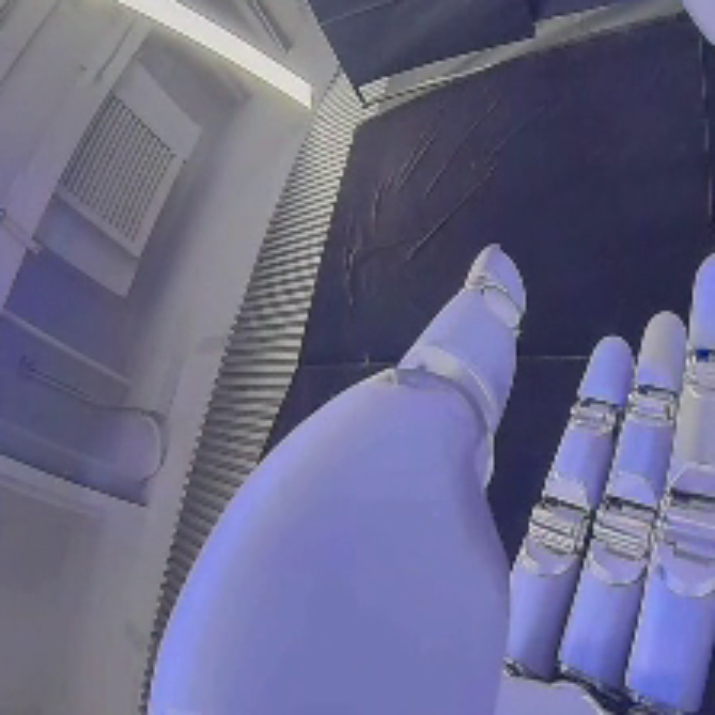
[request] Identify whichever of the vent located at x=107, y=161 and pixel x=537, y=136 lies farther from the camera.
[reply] vent located at x=107, y=161
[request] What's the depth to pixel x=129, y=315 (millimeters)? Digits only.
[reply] 1834
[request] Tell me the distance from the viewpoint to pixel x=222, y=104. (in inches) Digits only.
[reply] 89.6
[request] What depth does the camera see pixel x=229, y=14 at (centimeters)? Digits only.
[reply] 231.0
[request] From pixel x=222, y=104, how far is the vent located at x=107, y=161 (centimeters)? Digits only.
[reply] 72.0
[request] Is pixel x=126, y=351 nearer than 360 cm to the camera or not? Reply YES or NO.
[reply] YES.
